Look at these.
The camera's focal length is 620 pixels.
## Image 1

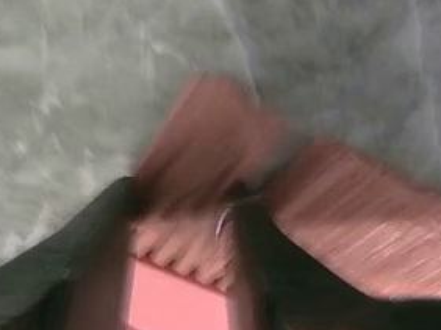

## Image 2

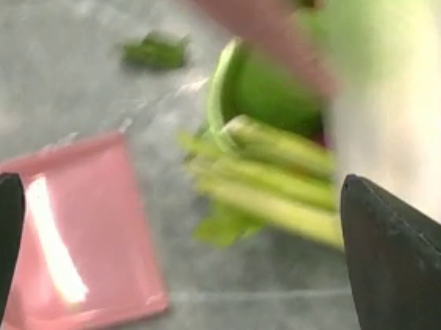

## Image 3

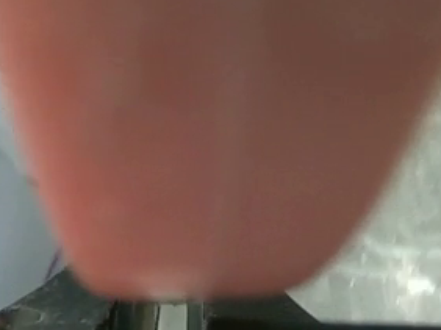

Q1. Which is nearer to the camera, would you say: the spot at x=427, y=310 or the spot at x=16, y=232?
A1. spot at x=427, y=310

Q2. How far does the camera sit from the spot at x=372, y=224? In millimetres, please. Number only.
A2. 534

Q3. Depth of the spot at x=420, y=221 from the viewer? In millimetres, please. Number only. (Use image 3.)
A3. 510

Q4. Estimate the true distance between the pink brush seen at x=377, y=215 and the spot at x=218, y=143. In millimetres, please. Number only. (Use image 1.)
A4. 43

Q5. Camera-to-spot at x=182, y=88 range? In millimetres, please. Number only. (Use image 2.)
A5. 516

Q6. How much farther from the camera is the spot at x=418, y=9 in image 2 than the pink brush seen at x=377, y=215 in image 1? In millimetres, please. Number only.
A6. 198

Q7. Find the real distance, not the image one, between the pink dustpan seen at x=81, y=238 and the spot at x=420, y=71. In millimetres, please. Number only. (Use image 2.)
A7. 286

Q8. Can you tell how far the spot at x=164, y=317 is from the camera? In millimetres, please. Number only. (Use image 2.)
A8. 466

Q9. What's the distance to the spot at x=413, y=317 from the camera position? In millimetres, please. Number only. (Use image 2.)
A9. 100

